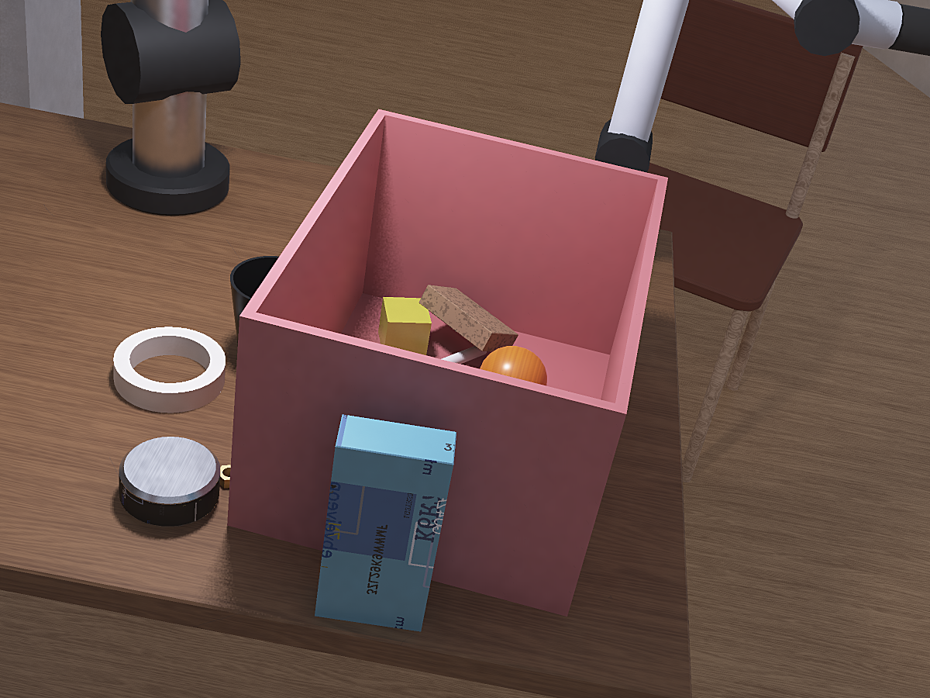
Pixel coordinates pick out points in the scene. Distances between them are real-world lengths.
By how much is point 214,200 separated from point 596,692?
77.1 cm

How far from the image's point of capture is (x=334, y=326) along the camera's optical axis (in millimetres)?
1283

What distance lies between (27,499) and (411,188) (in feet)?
1.621

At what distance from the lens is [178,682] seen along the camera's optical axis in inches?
79.23

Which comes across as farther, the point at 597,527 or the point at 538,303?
the point at 538,303

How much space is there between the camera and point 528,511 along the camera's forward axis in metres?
1.001

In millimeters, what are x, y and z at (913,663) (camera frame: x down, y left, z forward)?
(572, -816, 2293)

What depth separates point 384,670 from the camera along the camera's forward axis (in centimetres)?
209.6

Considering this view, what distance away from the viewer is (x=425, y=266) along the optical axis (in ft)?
4.459

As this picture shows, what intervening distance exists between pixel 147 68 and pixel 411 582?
679 mm

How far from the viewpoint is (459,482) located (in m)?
0.999

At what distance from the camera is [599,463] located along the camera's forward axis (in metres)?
0.960

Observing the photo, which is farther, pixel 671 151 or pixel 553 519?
pixel 671 151

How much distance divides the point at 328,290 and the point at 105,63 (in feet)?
1.454

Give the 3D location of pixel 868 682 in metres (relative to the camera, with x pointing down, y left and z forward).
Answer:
(0.592, -0.717, 2.240)

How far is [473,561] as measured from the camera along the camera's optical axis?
104.4 centimetres

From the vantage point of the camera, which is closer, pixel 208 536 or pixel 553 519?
pixel 553 519

